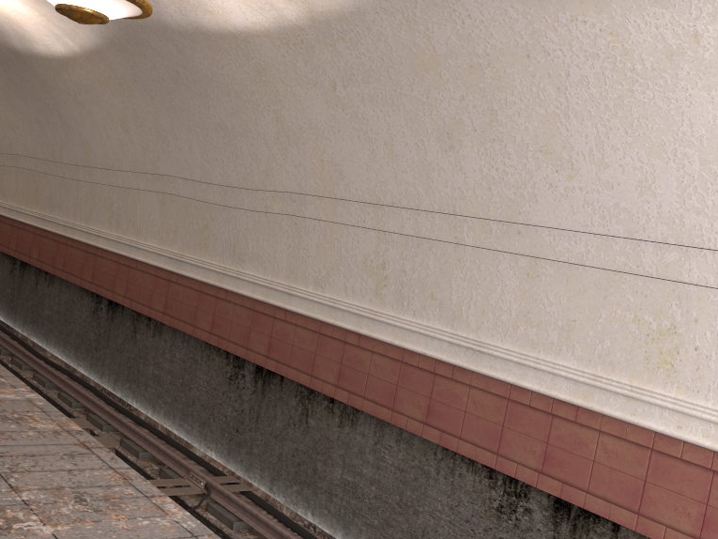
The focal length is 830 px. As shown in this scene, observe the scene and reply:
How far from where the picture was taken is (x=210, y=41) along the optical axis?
322 inches

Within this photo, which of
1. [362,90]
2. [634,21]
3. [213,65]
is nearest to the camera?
[634,21]

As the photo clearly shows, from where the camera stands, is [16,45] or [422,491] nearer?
[422,491]

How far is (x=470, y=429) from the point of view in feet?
21.8

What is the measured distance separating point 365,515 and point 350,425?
0.82m

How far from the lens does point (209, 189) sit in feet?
32.3

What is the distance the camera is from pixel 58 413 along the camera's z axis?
664 cm

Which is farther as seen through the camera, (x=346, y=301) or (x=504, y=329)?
(x=346, y=301)

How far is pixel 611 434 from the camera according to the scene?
5739 mm

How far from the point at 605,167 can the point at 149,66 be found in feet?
19.4

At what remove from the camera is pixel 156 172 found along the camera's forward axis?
10.8 meters

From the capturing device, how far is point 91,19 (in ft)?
20.2

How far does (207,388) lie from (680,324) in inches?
235

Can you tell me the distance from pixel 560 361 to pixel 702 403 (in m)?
1.08

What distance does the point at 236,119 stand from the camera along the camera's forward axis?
348 inches

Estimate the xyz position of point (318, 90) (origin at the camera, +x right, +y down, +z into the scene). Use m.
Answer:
(-0.36, -1.61, 7.48)

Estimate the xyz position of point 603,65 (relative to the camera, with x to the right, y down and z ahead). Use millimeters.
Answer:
(1500, -1252, 5178)

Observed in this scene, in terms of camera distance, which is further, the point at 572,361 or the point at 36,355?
the point at 36,355

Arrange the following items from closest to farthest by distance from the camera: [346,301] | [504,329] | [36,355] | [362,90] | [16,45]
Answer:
[504,329] → [362,90] → [346,301] → [16,45] → [36,355]

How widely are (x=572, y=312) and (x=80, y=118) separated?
8.75 metres

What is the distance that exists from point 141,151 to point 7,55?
11.3 ft

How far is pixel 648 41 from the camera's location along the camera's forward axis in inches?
191

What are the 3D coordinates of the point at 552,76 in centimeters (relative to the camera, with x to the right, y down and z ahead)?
(126, -126, 551)
